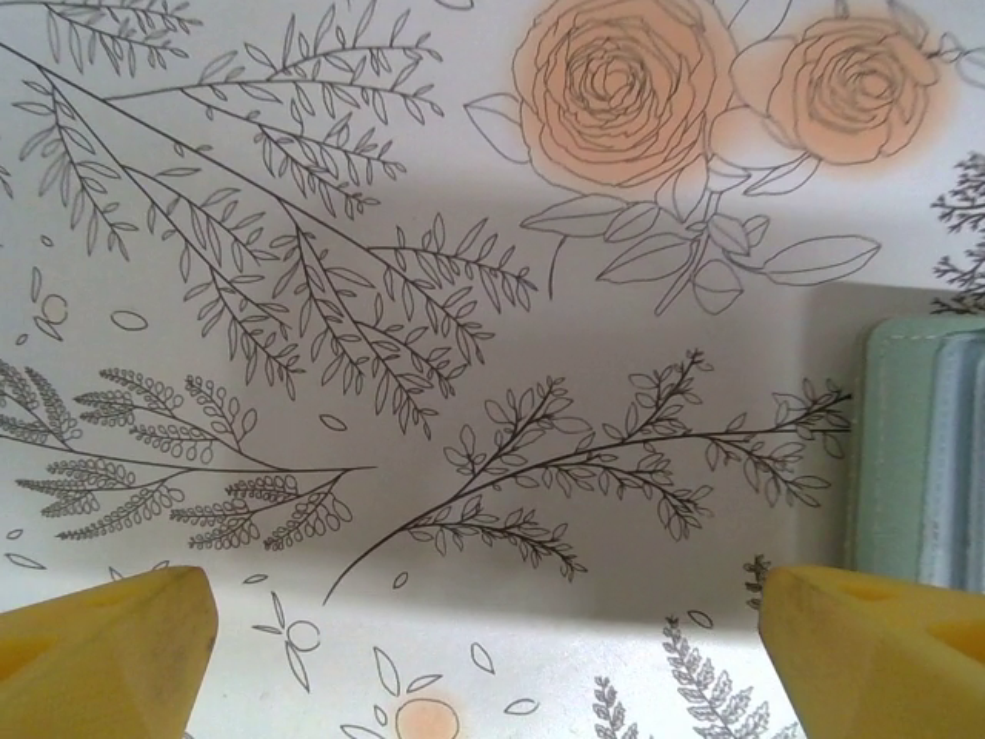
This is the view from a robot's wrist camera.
Question: Up or down in the image to point at the sage-green card holder near column 918, row 442?
[1] up
[2] down
Answer: 1

Question: How far ahead along the tool axis is the sage-green card holder near column 918, row 442 from the TCP?
Answer: 2.2 centimeters

Question: Tell me the sideways offset of the sage-green card holder near column 918, row 442 relative to the end effector.
[1] 7.4 centimeters to the right
[2] 7.4 centimeters to the left
Answer: 1

